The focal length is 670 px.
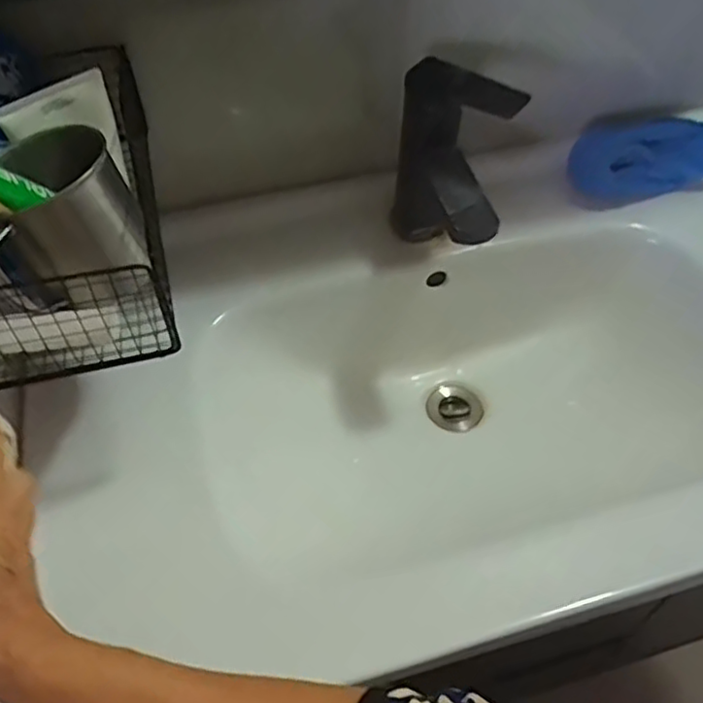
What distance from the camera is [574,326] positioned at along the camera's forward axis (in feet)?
2.331

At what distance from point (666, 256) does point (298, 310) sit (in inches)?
15.35

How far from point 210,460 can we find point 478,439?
32.2cm

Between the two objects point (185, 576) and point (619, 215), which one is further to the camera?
point (619, 215)

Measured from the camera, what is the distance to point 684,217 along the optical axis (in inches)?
27.00

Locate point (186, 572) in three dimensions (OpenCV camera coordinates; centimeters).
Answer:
(-12.2, 16.3, 49.4)

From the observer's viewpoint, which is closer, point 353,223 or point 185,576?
point 185,576

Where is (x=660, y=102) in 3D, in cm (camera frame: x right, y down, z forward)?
(43.4, -35.0, 93.8)

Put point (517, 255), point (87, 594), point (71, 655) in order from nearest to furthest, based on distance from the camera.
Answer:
point (71, 655)
point (87, 594)
point (517, 255)

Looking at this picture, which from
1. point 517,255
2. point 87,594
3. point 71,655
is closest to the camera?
point 71,655

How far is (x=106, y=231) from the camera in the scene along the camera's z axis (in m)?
0.441

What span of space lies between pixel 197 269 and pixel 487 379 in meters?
0.349

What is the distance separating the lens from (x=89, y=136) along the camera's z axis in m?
0.426

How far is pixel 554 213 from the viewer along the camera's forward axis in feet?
2.357

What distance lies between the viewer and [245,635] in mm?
485

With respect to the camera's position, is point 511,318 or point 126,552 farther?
point 511,318

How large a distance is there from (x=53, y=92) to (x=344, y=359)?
35.7 cm

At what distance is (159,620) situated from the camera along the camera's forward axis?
1.596ft

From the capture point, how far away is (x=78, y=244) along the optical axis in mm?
435

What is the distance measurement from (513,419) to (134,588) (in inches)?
16.84

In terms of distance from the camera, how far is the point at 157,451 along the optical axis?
19.98 inches

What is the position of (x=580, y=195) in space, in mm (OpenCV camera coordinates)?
(248, -169, 725)

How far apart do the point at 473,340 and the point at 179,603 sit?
393 mm
